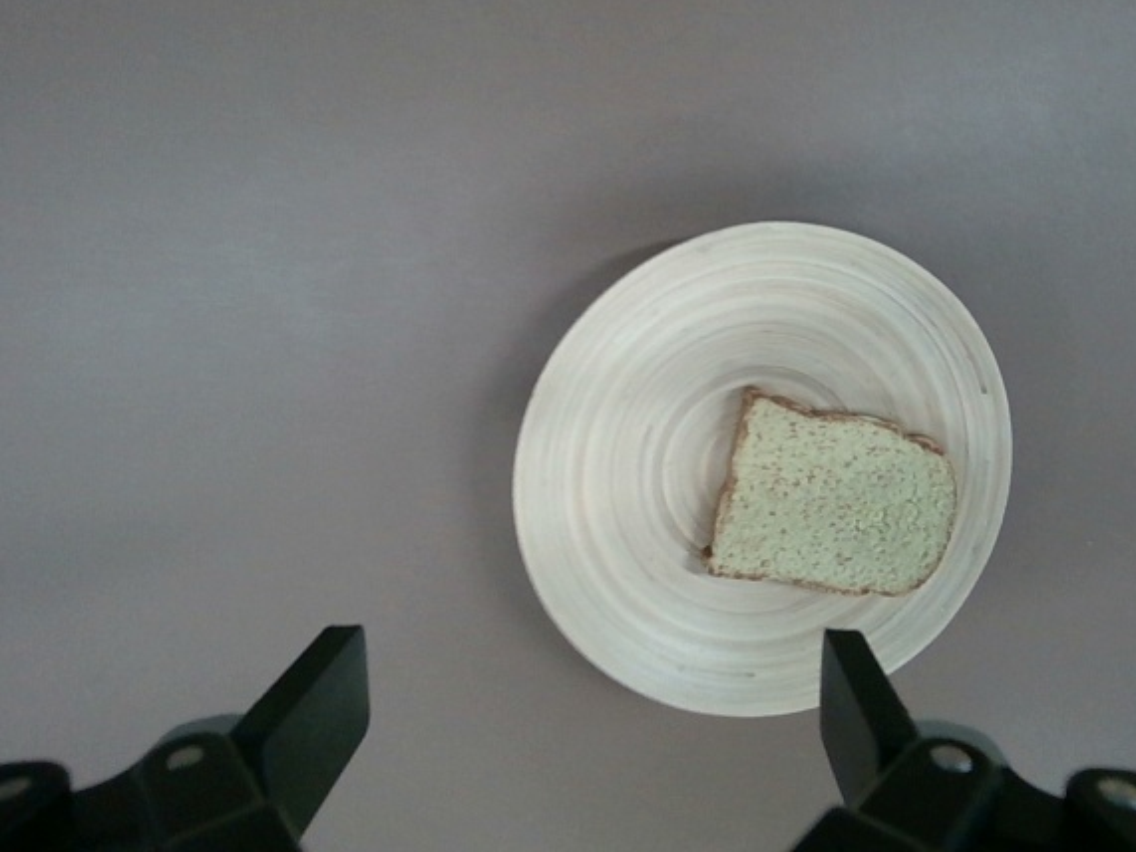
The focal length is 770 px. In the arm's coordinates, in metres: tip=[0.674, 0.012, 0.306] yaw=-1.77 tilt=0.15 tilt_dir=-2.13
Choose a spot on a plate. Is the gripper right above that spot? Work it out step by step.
Plate: pixel (816, 315)
Spot straight below the gripper: (556, 426)
Gap right in the picture ≈ 0.156 m
Gap up in the picture ≈ 0.058 m
Picture right, in the arm's axes = (cos(yaw), sin(yaw)) = (cos(-1.77), sin(-1.77)) = (-0.198, -0.980)
Picture up, in the arm's axes = (-sin(yaw), cos(yaw)) = (0.980, -0.198)
Move = gap right × picture right + gap up × picture up = 0.156 × (-0.198, -0.980) + 0.058 × (0.980, -0.198) = (0.026, -0.164) m
New position = tip + move = (0.674, 0.012) + (0.026, -0.164) = (0.700, -0.152) m
Length of the move = √(0.026² + (-0.164)²) = 0.166 m
Lined up (within 0.02 m)? 0.166 ≥ 0.02, so no
